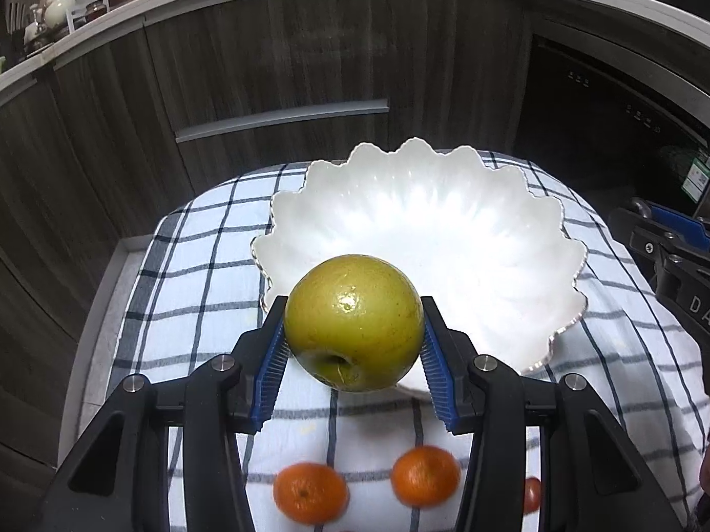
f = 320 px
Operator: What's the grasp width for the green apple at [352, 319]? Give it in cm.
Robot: Probably around 4.2 cm.
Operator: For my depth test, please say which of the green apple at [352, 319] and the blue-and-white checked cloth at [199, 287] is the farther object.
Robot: Probably the blue-and-white checked cloth.
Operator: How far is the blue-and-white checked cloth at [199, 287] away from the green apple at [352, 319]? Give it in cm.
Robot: The distance is about 26.5 cm.
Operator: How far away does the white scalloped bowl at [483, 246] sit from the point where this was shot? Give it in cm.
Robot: It's roughly 31.2 cm from the lens.
